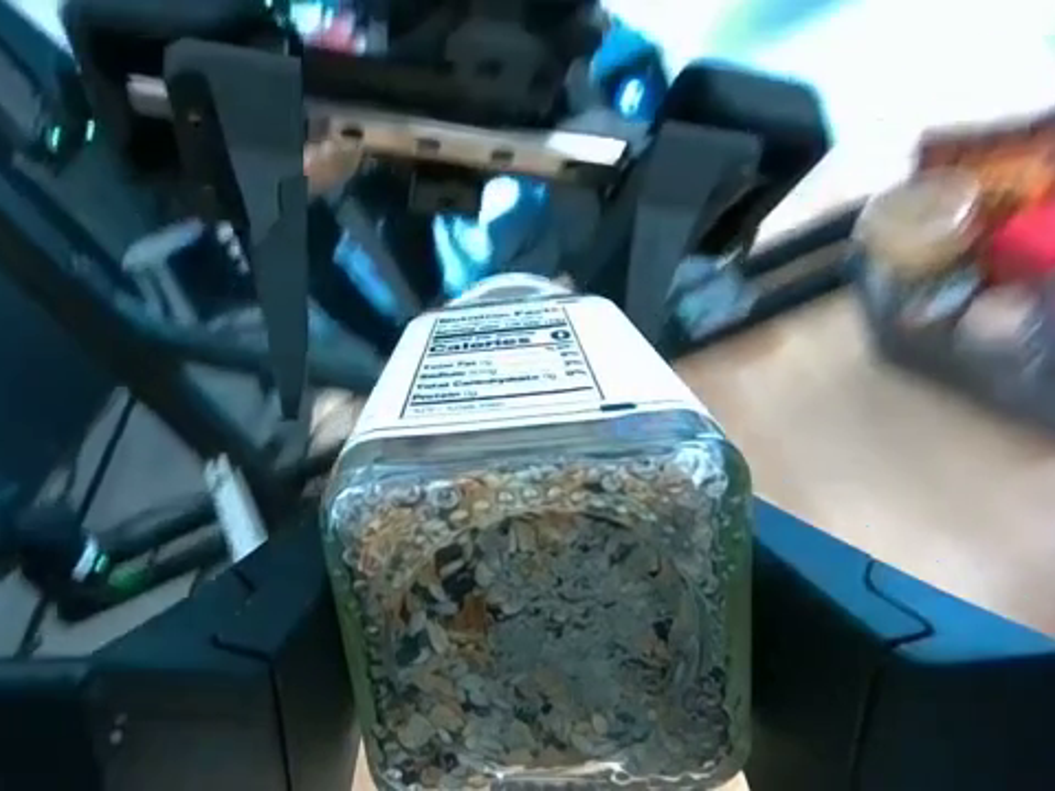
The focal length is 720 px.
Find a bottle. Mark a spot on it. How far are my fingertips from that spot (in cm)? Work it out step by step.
Where the fingertips would meet: at (546, 512), depth ≈ 10.9 cm
Bottle: at (539, 495), depth ≈ 7.3 cm
Ahead = object depth - fingertip depth = 7.3 - 10.9 = -3.6 cm
Right of the fingertips ≈ -0.4 cm
Down from the fingertips ≈ -0.8 cm
Distance = √(ahead² + right² + down²) = √((-3.6)² + (-0.4)² + (-0.8)²) = 3.7 cm
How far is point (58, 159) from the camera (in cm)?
175.1
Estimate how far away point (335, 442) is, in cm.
71.4
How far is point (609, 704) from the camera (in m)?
0.078
